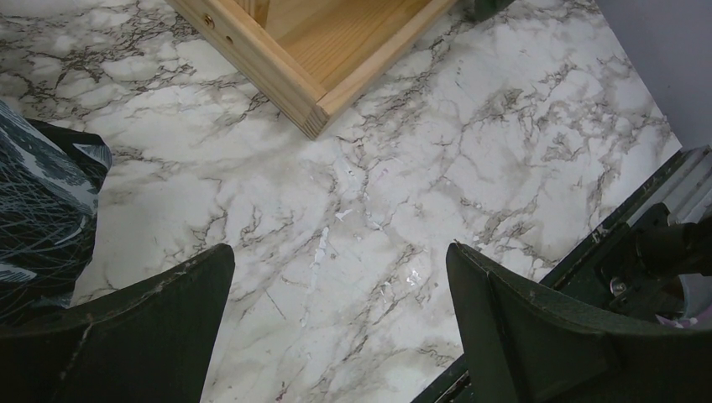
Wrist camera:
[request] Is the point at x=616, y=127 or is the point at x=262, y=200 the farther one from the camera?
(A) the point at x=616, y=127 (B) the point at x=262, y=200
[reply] A
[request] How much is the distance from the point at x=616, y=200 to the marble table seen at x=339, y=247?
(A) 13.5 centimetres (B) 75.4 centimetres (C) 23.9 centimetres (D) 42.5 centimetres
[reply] D
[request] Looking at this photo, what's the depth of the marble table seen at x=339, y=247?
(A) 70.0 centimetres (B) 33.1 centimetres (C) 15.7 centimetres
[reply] B
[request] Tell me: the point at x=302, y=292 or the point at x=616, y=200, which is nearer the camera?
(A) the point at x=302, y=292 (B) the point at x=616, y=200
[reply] A
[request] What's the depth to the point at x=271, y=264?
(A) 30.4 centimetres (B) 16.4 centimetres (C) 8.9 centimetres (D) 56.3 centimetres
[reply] A
